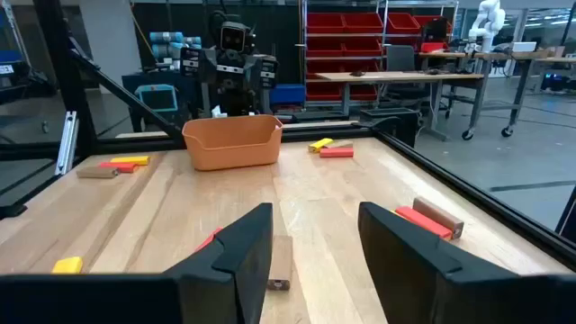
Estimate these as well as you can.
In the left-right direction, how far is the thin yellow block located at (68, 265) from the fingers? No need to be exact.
In the left-right direction, the thin yellow block located at (68, 265) is displaced from the claw by 0.25 metres to the left.
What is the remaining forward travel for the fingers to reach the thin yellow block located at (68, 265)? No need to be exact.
Along the tool axis, the thin yellow block located at (68, 265) sits beyond the tool tip by 0.16 metres.
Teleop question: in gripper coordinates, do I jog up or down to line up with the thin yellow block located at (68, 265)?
For pointing at the thin yellow block located at (68, 265), the required vertical shift in the gripper's frame is down.
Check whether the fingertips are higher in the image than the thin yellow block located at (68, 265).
Yes.
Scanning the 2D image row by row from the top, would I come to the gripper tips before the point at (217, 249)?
Yes.
